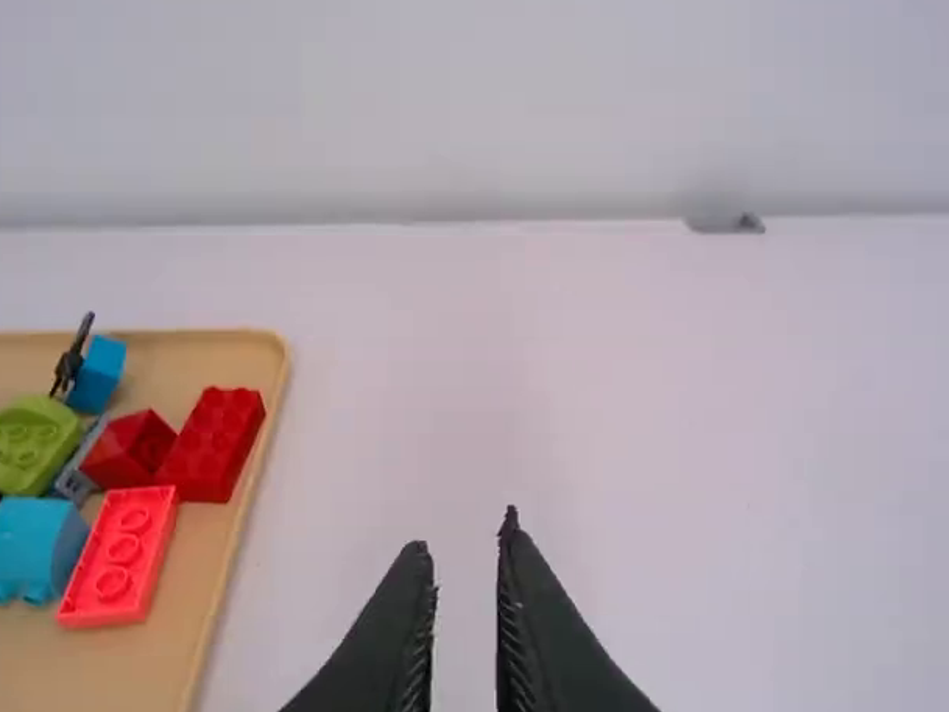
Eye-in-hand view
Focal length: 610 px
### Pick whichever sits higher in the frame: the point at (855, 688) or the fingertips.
The fingertips

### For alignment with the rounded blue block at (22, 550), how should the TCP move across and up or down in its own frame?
Left by 0.183 metres, down by 0.113 metres

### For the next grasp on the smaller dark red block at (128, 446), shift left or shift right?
Left

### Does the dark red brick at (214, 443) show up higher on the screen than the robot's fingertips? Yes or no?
Yes

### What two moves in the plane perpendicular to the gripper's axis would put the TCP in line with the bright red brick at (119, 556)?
Left by 0.149 metres, down by 0.123 metres

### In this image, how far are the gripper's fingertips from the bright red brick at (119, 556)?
0.229 metres

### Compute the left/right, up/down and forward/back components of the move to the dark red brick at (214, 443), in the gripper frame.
Left by 0.125 metres, down by 0.104 metres, forward by 0.181 metres

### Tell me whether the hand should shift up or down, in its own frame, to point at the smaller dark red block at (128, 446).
Down

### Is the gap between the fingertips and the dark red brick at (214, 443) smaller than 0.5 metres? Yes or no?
Yes

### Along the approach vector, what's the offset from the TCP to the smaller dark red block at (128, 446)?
0.169 metres

